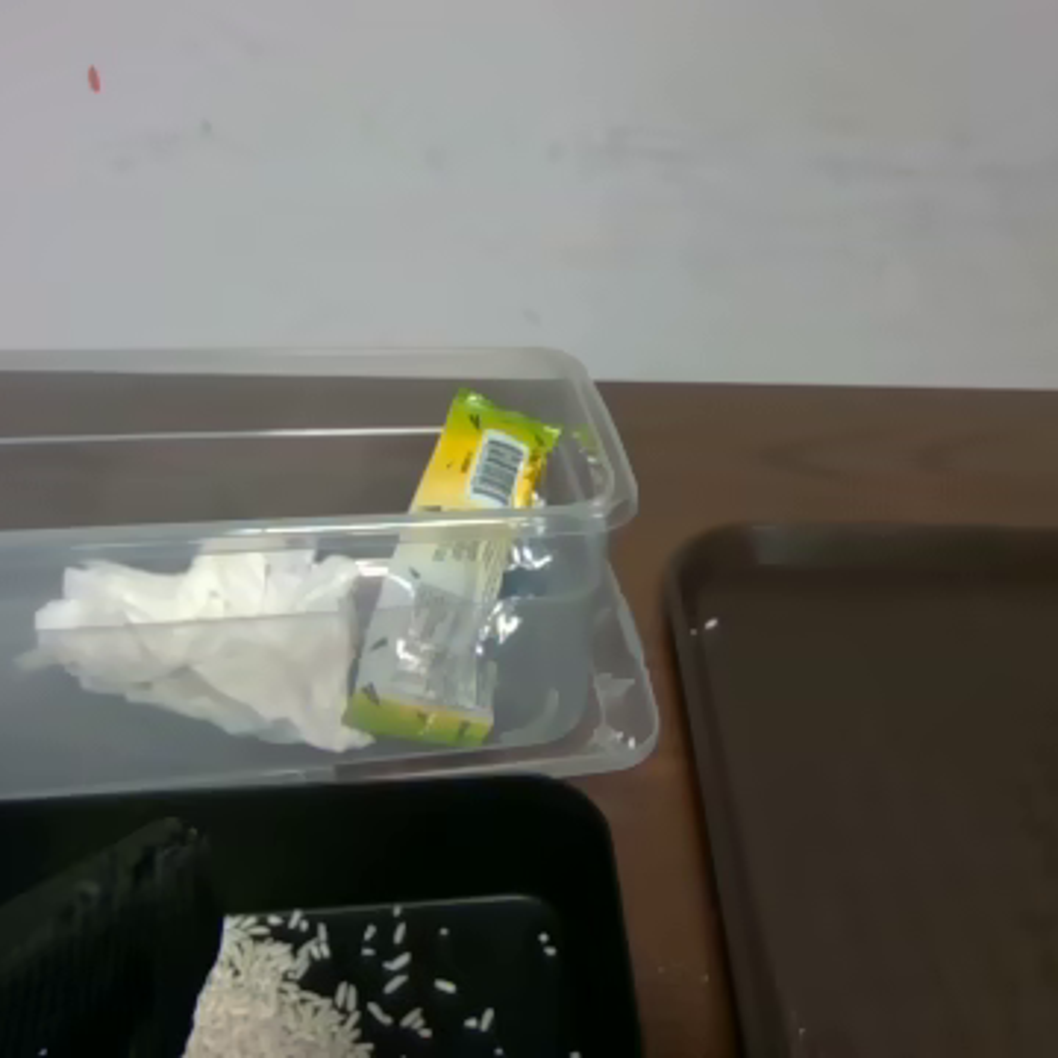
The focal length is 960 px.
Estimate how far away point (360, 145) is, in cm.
52.2
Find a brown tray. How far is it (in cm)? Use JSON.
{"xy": [971, 689], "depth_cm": 37.7}
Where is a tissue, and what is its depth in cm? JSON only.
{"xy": [213, 642], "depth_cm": 32.7}
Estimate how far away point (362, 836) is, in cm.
26.7
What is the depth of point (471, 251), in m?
0.559
